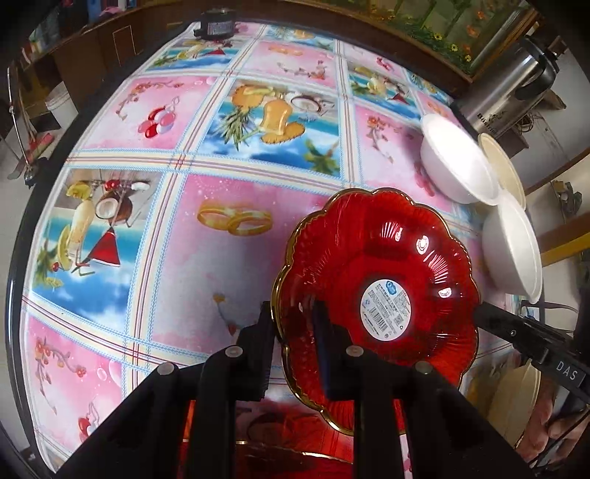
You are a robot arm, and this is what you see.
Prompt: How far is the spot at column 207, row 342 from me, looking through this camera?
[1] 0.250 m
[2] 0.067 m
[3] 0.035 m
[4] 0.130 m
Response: [4]

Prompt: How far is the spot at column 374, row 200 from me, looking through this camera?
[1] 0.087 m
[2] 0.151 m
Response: [2]

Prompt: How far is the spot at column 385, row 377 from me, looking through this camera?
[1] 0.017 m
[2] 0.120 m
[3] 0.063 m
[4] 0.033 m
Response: [3]

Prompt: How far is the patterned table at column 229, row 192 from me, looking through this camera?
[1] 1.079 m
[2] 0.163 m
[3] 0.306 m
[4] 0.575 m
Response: [2]

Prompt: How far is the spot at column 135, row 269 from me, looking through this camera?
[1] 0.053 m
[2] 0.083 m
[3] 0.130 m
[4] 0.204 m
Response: [3]

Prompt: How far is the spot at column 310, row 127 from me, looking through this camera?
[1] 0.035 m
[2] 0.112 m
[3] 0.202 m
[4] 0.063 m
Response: [3]

